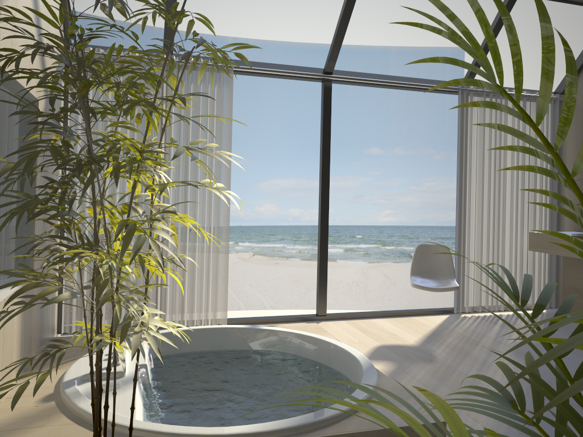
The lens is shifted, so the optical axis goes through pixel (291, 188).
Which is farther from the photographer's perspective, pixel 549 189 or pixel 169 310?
pixel 549 189

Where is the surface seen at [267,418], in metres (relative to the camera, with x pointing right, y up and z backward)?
(-0.11, -1.08, -2.36)

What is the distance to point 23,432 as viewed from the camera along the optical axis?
1946 millimetres

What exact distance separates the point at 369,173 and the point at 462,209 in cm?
1042

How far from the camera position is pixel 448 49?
14916 millimetres

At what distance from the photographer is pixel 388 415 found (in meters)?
2.18

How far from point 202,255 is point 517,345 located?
145 inches

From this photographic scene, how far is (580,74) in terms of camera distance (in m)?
4.83

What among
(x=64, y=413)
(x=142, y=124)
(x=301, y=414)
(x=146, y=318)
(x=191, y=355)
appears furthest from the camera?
(x=142, y=124)

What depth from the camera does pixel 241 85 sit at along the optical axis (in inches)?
571

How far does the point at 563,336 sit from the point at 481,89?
87.5 inches

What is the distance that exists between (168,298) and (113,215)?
2.78 m

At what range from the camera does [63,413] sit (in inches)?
83.4

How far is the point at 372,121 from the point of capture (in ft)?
49.1

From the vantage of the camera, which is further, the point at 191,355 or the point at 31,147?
the point at 191,355

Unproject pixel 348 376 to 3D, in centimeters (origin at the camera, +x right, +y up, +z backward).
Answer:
(33, -109, -290)

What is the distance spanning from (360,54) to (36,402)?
14015 mm

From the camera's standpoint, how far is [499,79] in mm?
613

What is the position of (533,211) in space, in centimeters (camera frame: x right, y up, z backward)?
(231, -22, -480)

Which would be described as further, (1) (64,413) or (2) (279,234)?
(2) (279,234)

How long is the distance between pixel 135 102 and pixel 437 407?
3.54 feet

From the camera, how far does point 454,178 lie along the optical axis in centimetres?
1486

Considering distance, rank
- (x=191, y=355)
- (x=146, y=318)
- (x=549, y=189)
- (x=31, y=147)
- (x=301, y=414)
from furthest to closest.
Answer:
1. (x=549, y=189)
2. (x=191, y=355)
3. (x=301, y=414)
4. (x=146, y=318)
5. (x=31, y=147)
